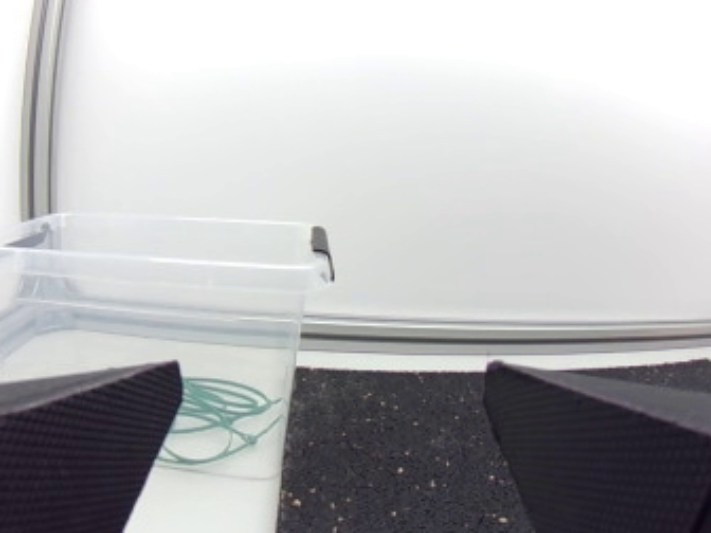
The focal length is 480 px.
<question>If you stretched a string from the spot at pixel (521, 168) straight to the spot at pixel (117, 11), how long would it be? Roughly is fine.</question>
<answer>60 cm</answer>
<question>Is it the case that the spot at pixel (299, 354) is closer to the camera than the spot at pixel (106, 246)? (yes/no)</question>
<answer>no</answer>
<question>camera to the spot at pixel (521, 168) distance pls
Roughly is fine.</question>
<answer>62 cm</answer>
